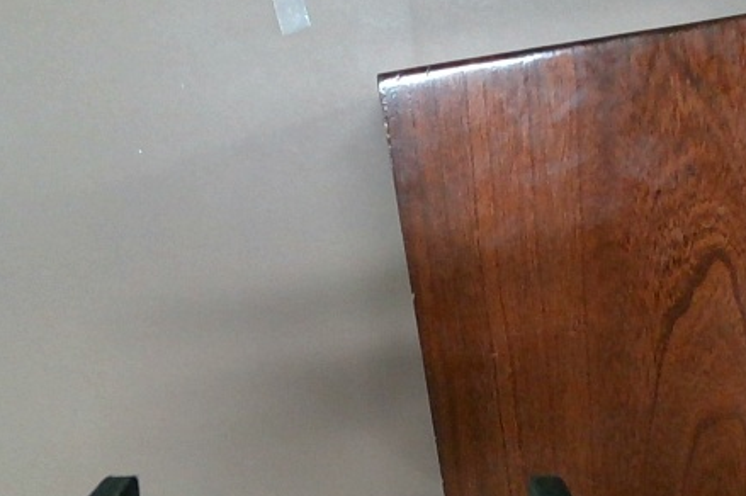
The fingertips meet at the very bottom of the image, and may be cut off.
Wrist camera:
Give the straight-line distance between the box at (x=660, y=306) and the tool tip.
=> about 9.2 inches
